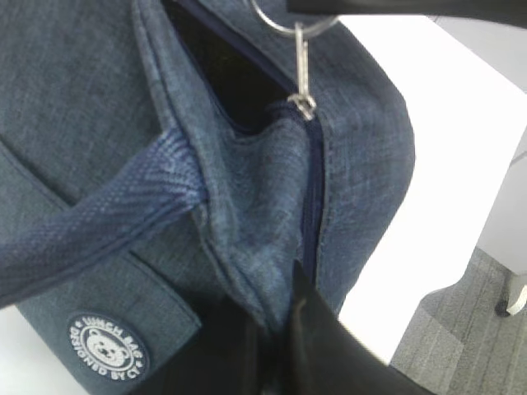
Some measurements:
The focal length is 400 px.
What do the fingertips have to move, sideways, up/down and forward/back, to reach the zipper slider at (304, 106)?
1) 0.3 inches to the right, 2.2 inches down and 0.7 inches forward
2) 0.3 inches to the right, 2.2 inches up and 0.7 inches forward
2
